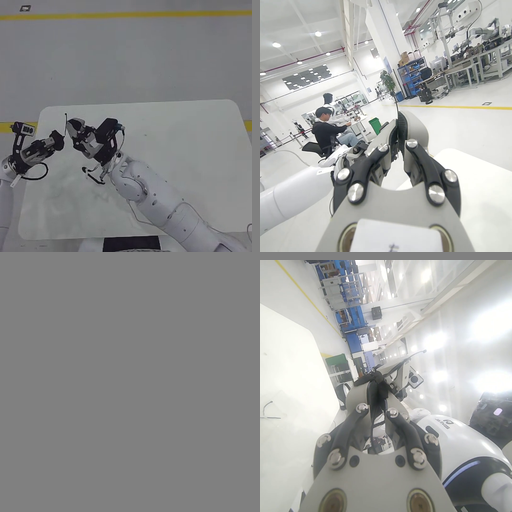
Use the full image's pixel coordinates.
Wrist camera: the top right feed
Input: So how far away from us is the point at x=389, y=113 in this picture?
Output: 440.6 cm.
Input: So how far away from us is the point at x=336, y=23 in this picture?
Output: 480.2 cm.
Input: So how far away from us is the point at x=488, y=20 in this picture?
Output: 338.4 cm.
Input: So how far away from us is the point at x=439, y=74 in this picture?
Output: 341.6 cm.
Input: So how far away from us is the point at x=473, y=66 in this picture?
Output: 274.8 cm.
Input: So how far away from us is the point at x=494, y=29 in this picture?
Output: 220.7 cm.
